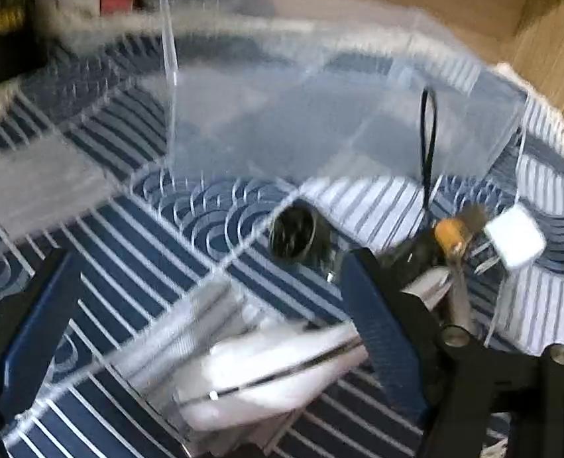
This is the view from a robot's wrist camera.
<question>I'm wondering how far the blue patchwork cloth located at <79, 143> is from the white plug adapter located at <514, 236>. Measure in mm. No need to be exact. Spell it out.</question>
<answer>two hundred seventy-four millimetres</answer>
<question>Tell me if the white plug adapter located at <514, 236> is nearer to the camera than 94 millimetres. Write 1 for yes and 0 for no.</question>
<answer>0</answer>
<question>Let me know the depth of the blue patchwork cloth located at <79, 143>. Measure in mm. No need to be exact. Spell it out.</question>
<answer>two hundred twenty-five millimetres</answer>
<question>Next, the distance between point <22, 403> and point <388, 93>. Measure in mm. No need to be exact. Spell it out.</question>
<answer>two hundred fifteen millimetres</answer>
